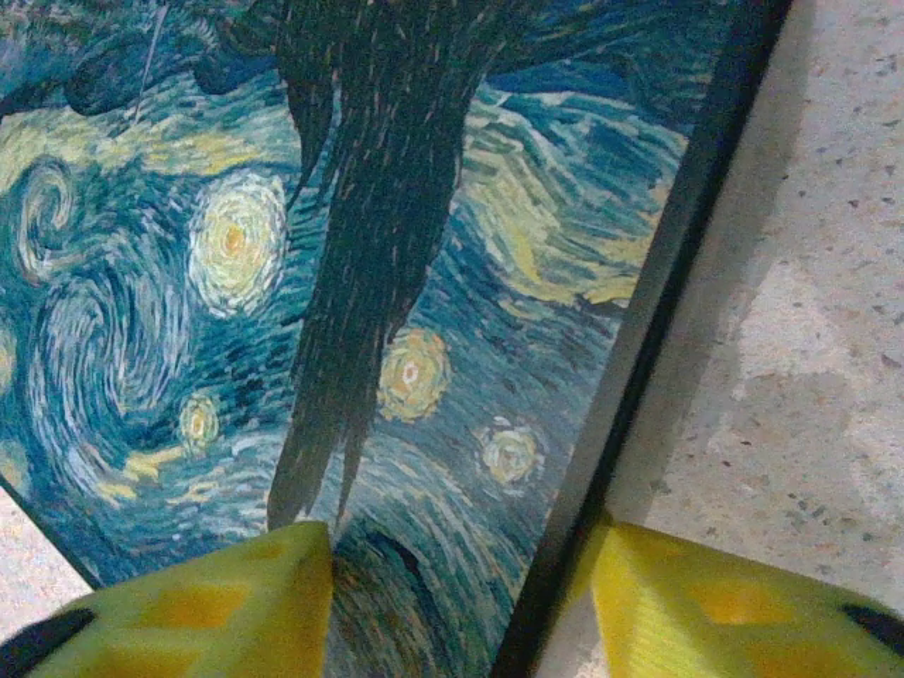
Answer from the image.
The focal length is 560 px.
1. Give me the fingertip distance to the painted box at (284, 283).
58 mm.
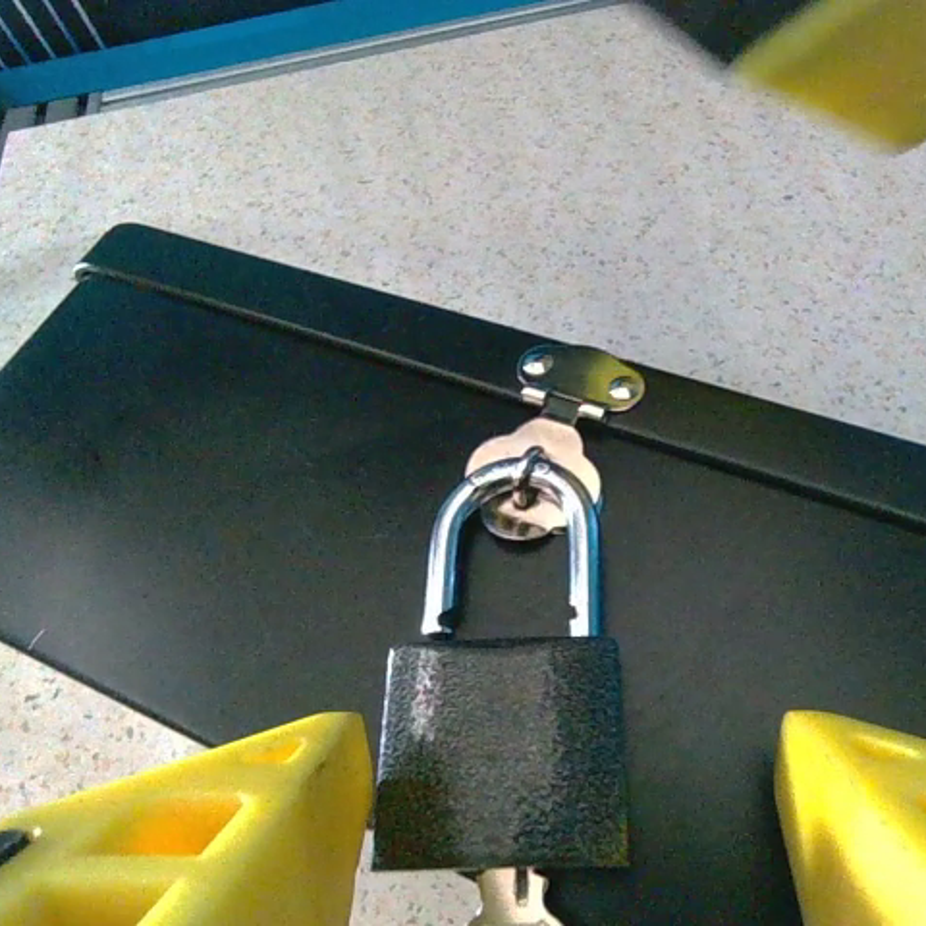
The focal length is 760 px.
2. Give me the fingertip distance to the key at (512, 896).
18 mm.
